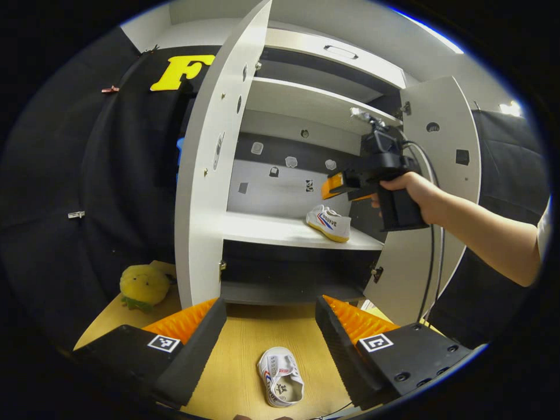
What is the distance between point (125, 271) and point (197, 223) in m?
0.49

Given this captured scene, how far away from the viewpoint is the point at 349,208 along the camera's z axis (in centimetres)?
74.2

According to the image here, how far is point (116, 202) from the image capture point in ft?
1.93

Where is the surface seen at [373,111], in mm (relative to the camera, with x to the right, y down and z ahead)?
(275, -321, 416)

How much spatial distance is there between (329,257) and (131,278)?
734 mm

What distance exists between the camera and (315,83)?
523 mm

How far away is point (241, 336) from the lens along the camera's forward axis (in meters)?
0.39

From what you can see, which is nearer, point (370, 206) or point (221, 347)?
point (221, 347)

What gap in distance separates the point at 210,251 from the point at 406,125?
600mm

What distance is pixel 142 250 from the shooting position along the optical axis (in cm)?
65.9

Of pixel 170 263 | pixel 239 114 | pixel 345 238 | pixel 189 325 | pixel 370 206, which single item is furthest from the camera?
pixel 170 263

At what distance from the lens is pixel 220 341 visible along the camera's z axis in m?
0.35

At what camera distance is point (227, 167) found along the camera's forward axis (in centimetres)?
30.5

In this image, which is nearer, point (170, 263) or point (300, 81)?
point (300, 81)

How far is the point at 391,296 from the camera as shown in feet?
1.26

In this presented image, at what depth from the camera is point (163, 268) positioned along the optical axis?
647mm

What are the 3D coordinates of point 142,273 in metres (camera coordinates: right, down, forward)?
(-0.418, 0.222, 0.427)

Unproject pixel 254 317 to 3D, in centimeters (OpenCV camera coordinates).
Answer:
(-7.4, 37.7, 48.2)

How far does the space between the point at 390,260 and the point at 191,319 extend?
0.50 metres

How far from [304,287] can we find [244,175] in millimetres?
463

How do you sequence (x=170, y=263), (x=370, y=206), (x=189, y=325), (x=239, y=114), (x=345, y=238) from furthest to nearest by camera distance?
(x=170, y=263)
(x=370, y=206)
(x=345, y=238)
(x=239, y=114)
(x=189, y=325)

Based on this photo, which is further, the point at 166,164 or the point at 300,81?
the point at 166,164

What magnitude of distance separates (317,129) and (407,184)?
530 mm
